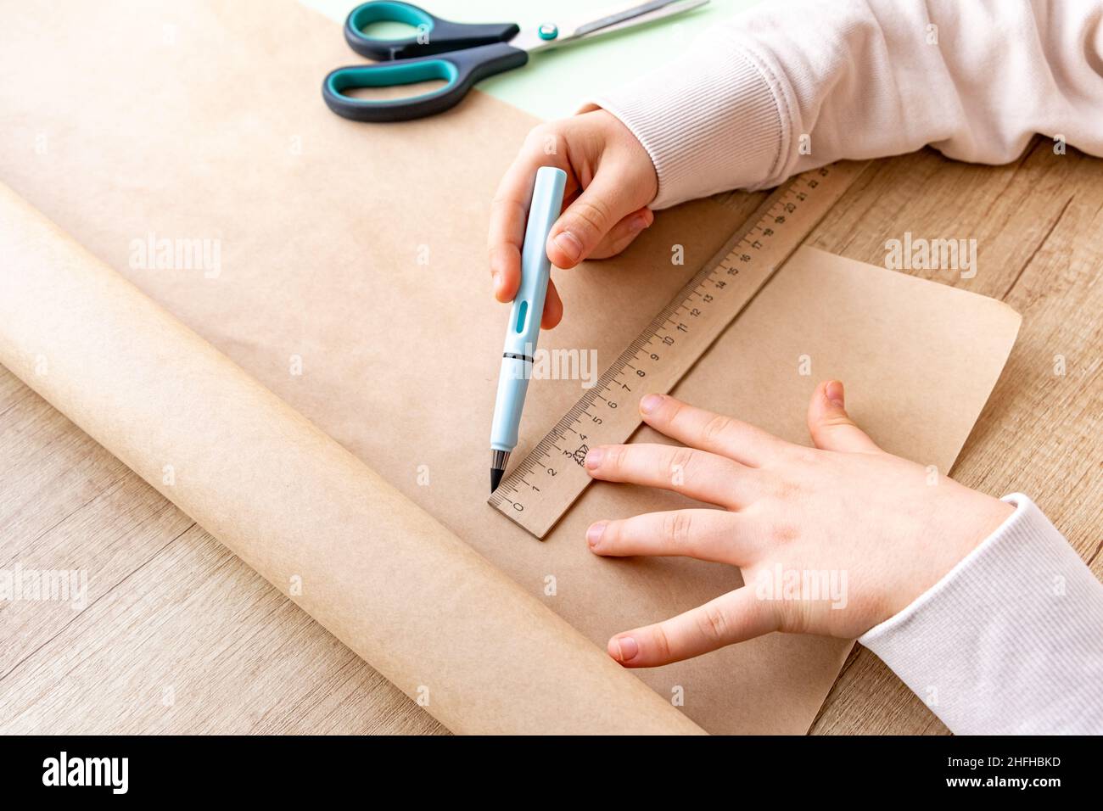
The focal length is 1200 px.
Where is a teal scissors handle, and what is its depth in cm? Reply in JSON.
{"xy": [412, 73], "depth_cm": 57.6}
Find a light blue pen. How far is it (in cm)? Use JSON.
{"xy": [525, 319], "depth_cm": 47.2}
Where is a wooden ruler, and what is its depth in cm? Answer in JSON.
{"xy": [668, 348], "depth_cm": 49.7}
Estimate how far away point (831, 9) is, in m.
0.533
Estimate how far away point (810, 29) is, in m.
0.530
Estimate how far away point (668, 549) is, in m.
0.439
